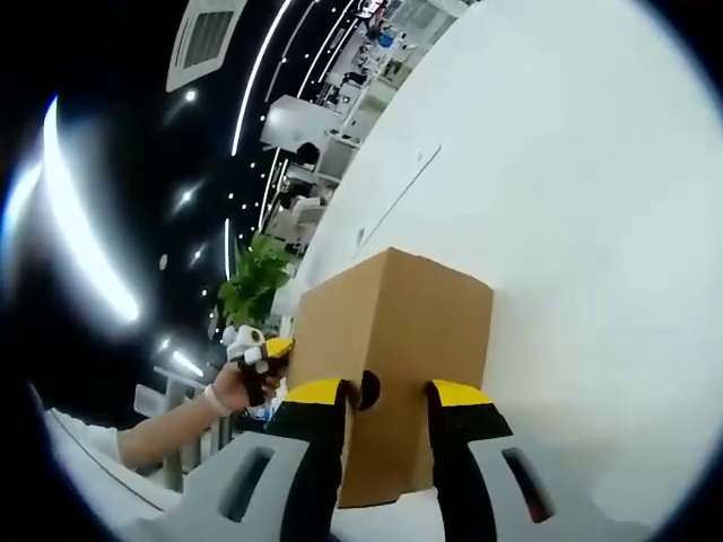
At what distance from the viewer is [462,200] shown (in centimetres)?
22.7

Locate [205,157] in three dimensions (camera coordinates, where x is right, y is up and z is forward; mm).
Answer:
(-3062, 2086, 3001)

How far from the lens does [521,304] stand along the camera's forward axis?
13.9cm

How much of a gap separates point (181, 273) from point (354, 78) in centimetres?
554.8

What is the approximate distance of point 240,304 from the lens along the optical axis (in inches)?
27.60

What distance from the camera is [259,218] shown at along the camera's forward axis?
570.8 centimetres

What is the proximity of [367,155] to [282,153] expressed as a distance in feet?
18.41

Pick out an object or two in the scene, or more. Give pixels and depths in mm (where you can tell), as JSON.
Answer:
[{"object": "white table", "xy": [586, 169]}, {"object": "green plant", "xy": [258, 282], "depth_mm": 716}, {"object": "shoe box", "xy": [395, 316], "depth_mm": 116}]

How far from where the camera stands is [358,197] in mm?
629

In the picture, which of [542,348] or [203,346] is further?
[203,346]

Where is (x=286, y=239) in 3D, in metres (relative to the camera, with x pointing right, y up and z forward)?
(-2.671, 1.028, 6.542)

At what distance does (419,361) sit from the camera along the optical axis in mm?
116

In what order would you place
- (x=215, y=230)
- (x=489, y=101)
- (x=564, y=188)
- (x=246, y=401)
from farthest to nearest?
(x=215, y=230) > (x=246, y=401) > (x=489, y=101) > (x=564, y=188)

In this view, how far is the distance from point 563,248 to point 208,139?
15.441ft

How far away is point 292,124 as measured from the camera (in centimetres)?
456.4

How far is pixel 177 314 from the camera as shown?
138.24 inches

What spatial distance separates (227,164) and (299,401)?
5319 mm

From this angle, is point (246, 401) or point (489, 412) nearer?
point (489, 412)
